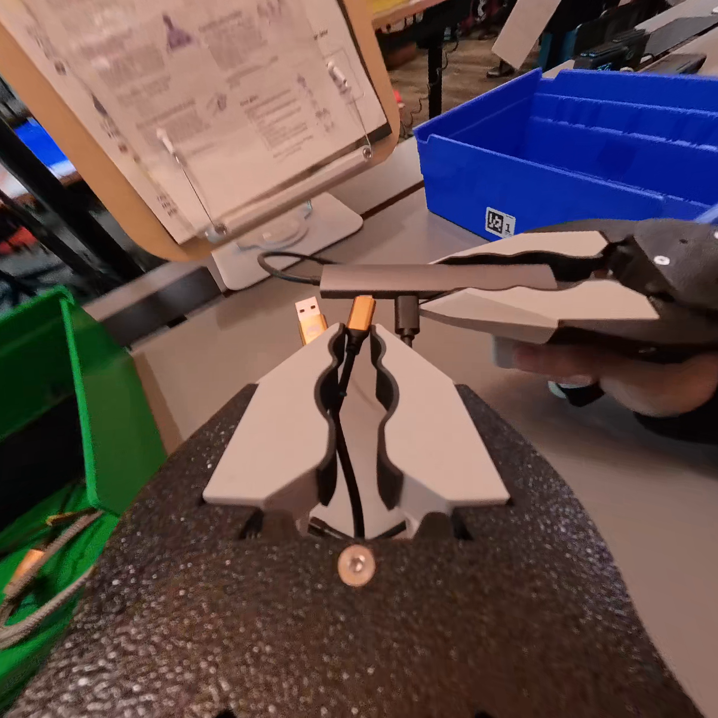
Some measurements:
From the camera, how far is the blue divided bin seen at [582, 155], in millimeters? Around 402 millimeters.
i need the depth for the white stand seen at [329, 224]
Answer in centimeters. Around 46.9 centimeters.
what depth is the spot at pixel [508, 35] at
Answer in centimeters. Around 244.7 centimeters.
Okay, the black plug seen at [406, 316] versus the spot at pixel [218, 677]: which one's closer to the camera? The spot at pixel [218, 677].
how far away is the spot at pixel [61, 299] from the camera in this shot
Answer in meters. Around 0.317 meters.
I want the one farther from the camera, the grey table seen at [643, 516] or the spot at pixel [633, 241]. The grey table seen at [643, 516].
